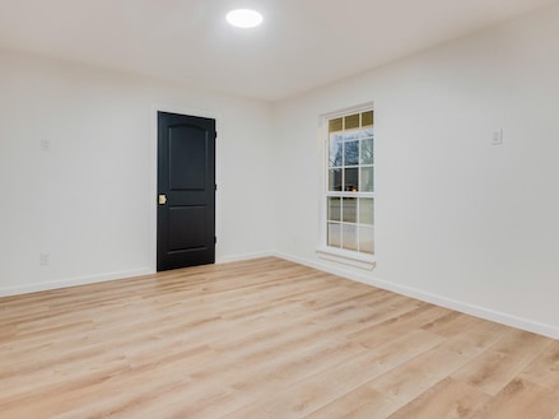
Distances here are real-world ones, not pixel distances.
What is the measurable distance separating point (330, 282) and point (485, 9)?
2.94m

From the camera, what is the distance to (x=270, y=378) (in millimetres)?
1942

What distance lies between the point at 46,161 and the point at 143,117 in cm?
115

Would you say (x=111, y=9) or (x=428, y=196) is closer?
(x=111, y=9)

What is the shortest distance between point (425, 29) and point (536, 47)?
0.82 meters

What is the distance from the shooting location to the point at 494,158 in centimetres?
278

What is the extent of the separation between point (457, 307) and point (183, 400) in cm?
247

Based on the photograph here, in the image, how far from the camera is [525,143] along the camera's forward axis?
259cm

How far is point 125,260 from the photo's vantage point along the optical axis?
3990 millimetres

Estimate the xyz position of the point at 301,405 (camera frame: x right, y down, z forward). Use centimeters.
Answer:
(11, 98, 171)

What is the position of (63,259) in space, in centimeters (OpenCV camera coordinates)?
(-233, 53, 358)

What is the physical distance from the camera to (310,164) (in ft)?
15.4

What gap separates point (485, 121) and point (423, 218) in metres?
1.02

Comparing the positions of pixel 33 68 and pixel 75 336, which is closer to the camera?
pixel 75 336

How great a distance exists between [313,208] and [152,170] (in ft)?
7.18

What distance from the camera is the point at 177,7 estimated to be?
2.45m

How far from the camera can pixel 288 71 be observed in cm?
386

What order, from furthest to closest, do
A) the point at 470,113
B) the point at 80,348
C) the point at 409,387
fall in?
the point at 470,113 → the point at 80,348 → the point at 409,387

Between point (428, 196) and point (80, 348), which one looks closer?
point (80, 348)

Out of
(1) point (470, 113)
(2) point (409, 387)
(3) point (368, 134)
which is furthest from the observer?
(3) point (368, 134)

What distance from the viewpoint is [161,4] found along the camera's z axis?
241cm

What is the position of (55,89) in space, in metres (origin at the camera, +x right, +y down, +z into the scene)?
(-2.38, -1.27, 3.46)

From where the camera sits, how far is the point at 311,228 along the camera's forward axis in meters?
4.72
